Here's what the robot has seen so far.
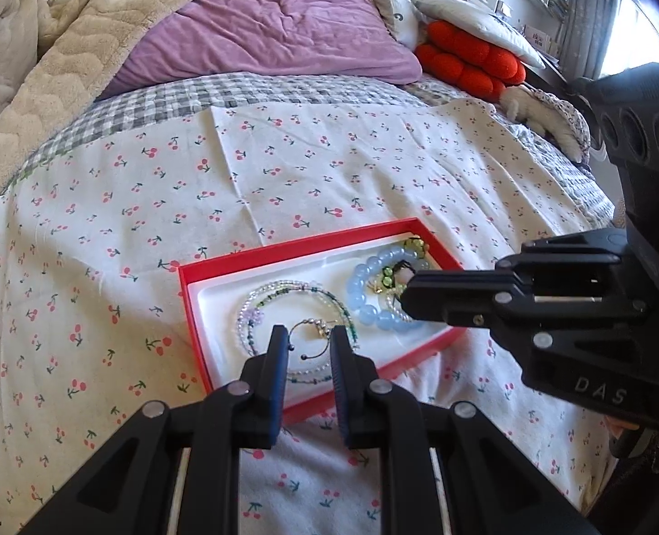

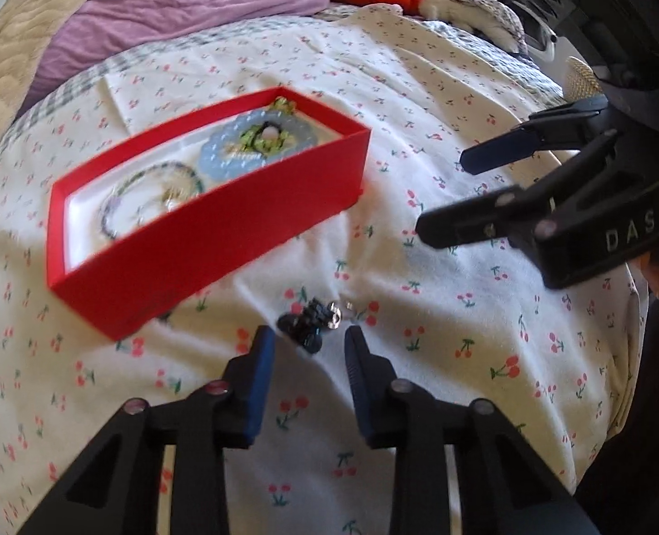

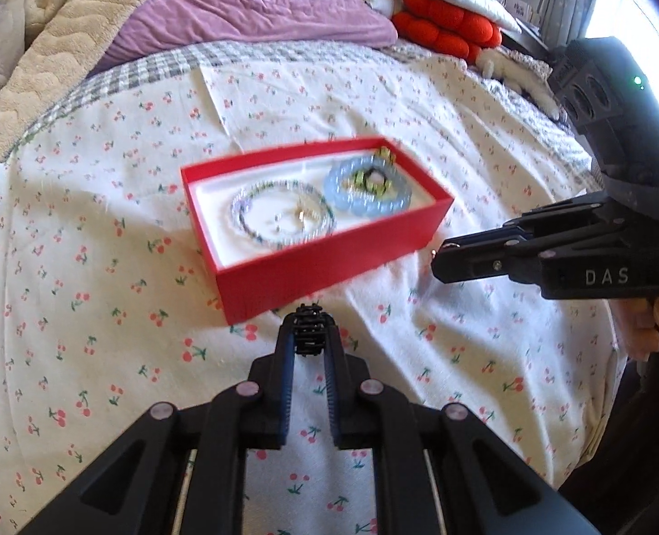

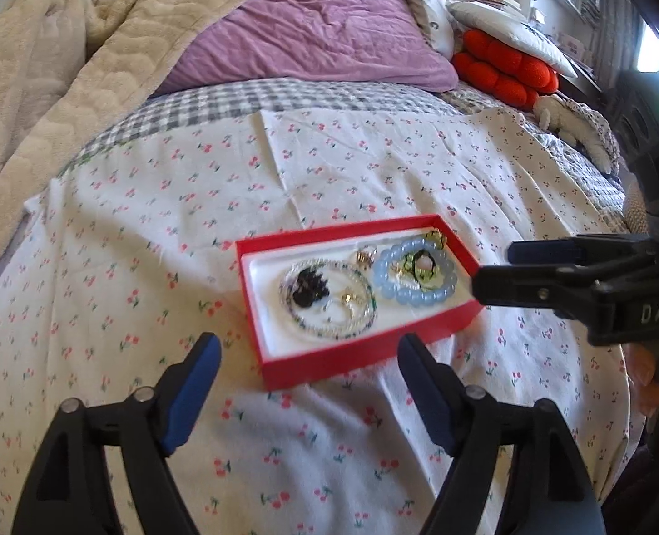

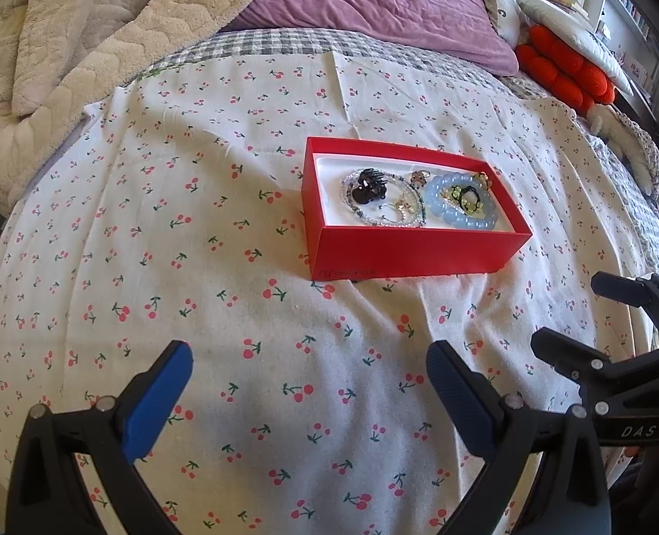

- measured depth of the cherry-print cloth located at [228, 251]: 19.7cm.
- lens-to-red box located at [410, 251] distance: 17.9cm.
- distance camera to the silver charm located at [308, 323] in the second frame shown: 12.9cm.
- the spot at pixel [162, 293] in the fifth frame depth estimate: 17.7cm.
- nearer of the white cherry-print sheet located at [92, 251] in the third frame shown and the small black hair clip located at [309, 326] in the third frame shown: The small black hair clip.
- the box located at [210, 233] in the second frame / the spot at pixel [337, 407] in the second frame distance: 9.9cm.
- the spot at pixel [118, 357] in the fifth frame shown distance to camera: 15.0cm.
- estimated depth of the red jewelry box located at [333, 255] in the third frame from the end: 16.0cm.
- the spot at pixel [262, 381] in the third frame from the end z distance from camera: 8.4cm.
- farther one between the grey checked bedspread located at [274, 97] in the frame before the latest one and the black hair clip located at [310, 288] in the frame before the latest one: The grey checked bedspread.
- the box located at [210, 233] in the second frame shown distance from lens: 11.7cm.
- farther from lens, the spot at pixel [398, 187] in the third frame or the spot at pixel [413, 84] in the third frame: The spot at pixel [413, 84] in the third frame.
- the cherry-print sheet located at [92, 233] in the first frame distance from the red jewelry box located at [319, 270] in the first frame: 20.2cm.
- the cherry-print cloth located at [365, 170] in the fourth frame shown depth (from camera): 34.1cm.
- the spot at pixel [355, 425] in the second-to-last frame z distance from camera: 17.2cm.
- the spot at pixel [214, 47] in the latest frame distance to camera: 31.6cm.
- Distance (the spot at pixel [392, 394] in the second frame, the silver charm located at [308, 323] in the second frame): 6.2cm.
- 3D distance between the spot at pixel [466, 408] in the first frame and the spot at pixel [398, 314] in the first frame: 10.3cm.
